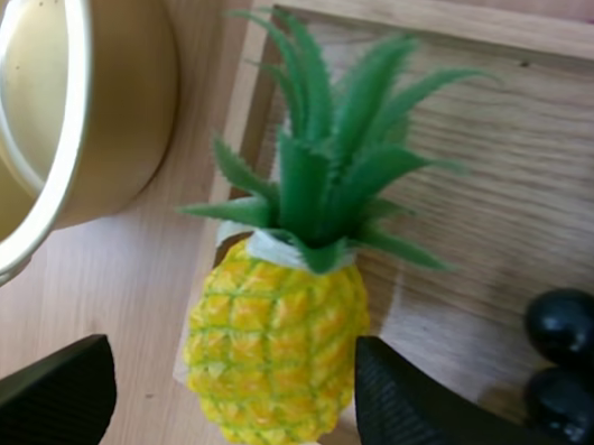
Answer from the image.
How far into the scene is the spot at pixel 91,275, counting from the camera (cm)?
Approx. 23.4 cm
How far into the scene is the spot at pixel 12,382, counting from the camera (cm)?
Approx. 8.0 cm
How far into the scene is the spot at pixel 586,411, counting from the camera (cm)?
Approx. 10.4 cm
